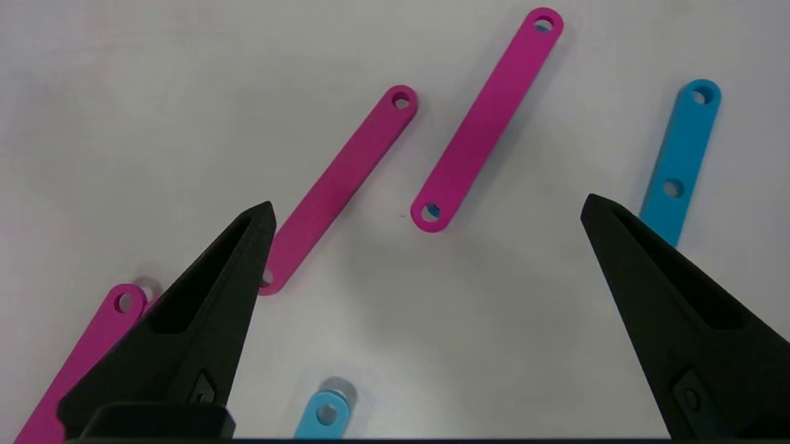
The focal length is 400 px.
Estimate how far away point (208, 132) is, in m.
0.21
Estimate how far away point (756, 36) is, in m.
0.21
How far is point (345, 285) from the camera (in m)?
0.20
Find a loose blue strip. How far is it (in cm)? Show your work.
Position in the image: (679, 163)
Edge pixels: (658, 153), (700, 166)
Size in pixels = √((700 - 658)² + (166 - 153)²) = 44 px
Real size ≈ 2.0 cm
Depth = focal length · real size / size in pixels = 400 · 2.0 / 44 = 18.2 cm
